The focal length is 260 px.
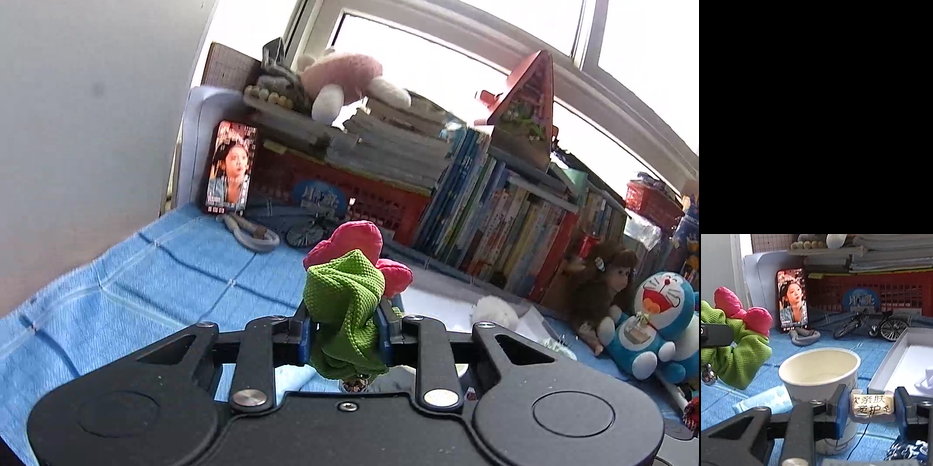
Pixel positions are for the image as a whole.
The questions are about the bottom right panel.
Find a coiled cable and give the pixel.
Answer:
(805, 337)

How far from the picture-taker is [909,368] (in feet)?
1.25

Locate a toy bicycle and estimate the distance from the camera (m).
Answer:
(871, 323), 0.567 m

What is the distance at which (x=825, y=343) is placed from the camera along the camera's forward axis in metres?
0.53

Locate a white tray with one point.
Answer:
[895, 351]

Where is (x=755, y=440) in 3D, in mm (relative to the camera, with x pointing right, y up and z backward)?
(-20, -28, -74)

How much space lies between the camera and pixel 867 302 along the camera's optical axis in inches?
24.37

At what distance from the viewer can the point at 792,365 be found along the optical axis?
0.26 m

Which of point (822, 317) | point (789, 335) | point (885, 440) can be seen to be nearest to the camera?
point (885, 440)

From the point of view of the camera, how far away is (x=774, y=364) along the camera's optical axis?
0.47 metres

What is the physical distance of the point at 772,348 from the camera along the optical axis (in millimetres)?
546

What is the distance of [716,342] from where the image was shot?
19.5cm

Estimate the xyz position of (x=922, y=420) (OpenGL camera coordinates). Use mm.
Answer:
(40, -28, -91)

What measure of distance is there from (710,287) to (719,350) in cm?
34.6

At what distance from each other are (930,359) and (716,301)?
13.30 inches

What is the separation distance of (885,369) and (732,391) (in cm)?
23.6

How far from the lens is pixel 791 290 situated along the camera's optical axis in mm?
650

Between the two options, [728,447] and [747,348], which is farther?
[747,348]

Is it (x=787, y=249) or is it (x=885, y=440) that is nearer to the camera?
(x=885, y=440)

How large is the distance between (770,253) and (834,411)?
1.971ft
